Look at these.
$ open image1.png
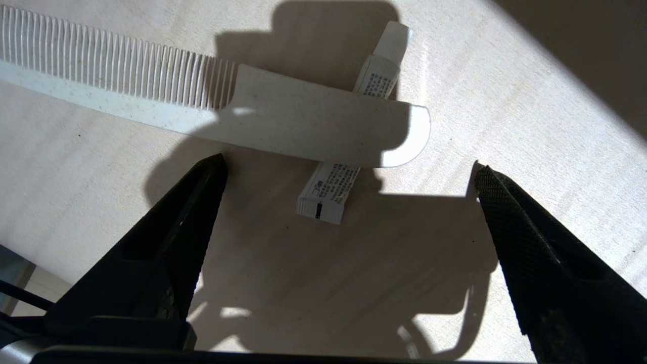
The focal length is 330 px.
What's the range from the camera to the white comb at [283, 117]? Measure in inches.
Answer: 4.4 in
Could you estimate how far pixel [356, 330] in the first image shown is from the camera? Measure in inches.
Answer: 5.5 in
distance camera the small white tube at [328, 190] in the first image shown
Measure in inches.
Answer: 4.7 in
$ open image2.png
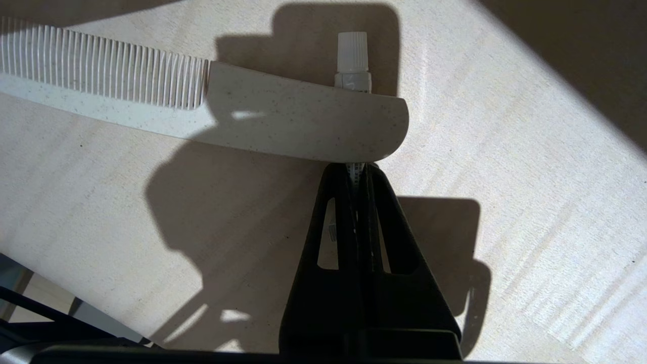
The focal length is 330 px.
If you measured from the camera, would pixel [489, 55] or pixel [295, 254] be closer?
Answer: Pixel [489, 55]
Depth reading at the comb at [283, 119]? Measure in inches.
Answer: 4.0 in
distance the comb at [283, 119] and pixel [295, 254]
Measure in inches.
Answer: 2.1 in
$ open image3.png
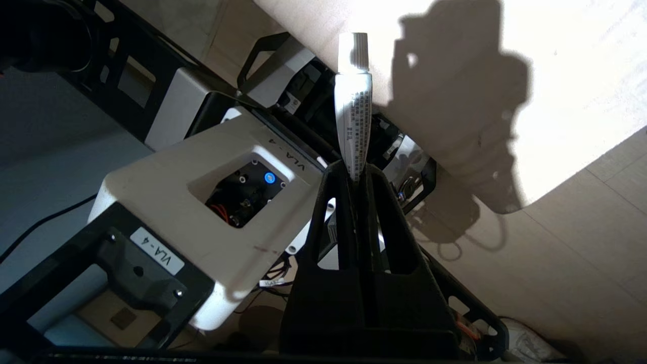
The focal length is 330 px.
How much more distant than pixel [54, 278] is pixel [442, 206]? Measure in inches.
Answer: 35.6 in
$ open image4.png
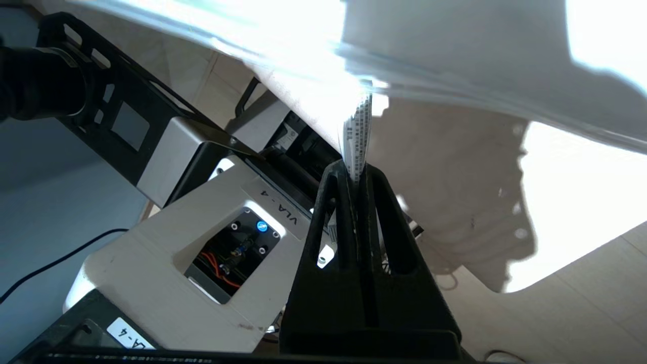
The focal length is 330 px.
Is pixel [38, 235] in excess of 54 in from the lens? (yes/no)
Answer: No
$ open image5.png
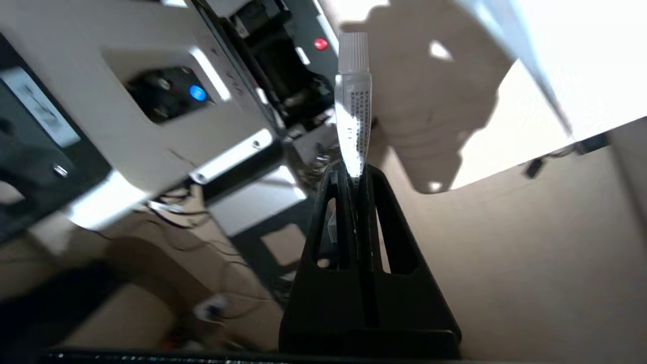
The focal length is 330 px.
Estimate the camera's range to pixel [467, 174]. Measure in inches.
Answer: 11.1 in
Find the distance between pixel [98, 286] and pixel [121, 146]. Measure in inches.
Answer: 63.9 in
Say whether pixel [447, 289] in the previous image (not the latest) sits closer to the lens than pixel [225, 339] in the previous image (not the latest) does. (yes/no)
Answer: No
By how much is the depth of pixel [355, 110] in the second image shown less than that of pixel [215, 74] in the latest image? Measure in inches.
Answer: 10.2 in
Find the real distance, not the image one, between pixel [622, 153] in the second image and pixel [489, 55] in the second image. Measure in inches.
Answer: 2.4 in
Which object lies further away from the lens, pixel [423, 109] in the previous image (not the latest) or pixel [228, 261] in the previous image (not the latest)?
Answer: Pixel [228, 261] in the previous image (not the latest)
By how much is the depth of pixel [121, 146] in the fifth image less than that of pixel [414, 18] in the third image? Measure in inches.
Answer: 1.7 in
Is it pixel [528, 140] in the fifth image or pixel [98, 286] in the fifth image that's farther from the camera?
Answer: Pixel [98, 286] in the fifth image
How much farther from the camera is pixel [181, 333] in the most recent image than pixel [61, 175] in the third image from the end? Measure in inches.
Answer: 31.3 in
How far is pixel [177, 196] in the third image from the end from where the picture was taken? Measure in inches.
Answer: 10.4 in
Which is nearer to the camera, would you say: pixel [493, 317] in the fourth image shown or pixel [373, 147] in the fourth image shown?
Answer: Pixel [373, 147] in the fourth image shown
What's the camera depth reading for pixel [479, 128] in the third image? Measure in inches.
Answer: 10.2 in
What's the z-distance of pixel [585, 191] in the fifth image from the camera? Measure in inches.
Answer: 38.1 in
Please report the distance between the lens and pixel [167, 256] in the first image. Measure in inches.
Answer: 2.8 in
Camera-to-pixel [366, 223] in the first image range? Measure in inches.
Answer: 4.9 in
